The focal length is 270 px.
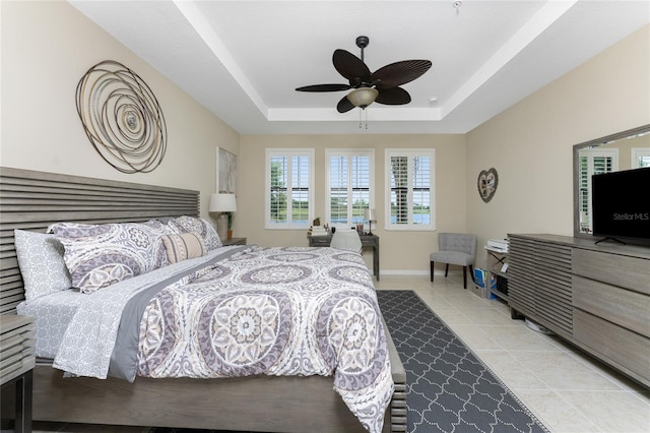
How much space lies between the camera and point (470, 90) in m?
3.36

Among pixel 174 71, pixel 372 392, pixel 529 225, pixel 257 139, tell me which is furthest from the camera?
pixel 257 139

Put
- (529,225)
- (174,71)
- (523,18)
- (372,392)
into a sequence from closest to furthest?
(372,392) → (523,18) → (174,71) → (529,225)

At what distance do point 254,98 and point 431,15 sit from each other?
7.51ft

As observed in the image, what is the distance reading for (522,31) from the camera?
2.41 meters

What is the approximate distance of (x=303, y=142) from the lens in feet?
17.0

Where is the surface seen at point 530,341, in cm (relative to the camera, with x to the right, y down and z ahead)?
(195, 118, 253)

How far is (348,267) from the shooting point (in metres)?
2.09

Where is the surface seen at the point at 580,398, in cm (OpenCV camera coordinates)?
(167, 120, 175)

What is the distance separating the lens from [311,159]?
17.0 feet

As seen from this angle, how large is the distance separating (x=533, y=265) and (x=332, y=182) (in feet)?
11.1

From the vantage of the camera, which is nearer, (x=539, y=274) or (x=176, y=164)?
(x=539, y=274)

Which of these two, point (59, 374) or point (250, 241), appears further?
point (250, 241)

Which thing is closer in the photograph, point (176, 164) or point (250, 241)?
point (176, 164)

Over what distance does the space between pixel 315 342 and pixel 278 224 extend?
13.2 feet

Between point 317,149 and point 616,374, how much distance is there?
15.3 ft

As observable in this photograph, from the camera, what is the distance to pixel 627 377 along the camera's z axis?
196 cm

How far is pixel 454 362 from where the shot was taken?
7.14 feet

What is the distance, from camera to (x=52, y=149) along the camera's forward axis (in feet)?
5.83

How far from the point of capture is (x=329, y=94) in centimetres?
373

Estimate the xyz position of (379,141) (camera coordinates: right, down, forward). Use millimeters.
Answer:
(1050, -1443, 5168)

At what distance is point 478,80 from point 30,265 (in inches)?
169

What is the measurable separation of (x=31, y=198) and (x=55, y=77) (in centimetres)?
84
